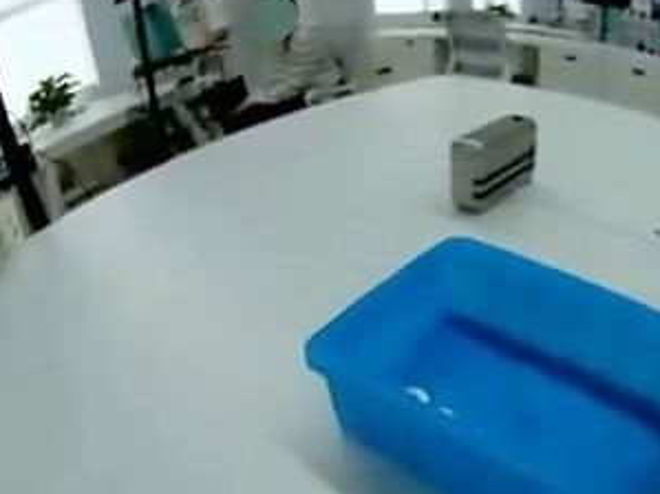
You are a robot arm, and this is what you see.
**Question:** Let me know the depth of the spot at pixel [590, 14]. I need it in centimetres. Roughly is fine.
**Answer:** Roughly 419 centimetres.

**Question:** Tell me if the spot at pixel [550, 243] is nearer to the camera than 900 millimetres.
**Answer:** Yep.

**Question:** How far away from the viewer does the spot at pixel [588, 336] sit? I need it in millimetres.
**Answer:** The spot at pixel [588, 336] sits about 209 millimetres away.

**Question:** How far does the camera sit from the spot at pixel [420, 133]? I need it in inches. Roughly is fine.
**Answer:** 25 inches from the camera.

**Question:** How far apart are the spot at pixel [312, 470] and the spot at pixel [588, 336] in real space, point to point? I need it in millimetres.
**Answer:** The distance is about 155 millimetres.

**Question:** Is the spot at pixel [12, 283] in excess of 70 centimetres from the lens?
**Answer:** Nope.

